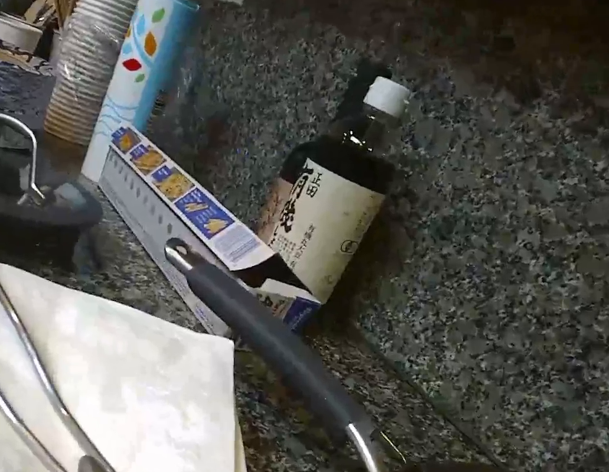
<question>What is the depth value of pixel x=164, y=126?</question>
<answer>88.1 cm.</answer>
<question>Which is nearer in depth, pixel x=13, y=314 or pixel x=493, y=107?</question>
<answer>Pixel x=13, y=314.</answer>
<question>what is distance between pixel x=561, y=75 and pixel x=566, y=203</question>
<answer>9.9 cm.</answer>
<question>Pixel x=134, y=383 nearer to the lens than pixel x=561, y=75? Return a boolean.</question>
<answer>True</answer>
<question>Estimate depth: pixel x=182, y=47.</question>
<answer>62.9 cm.</answer>
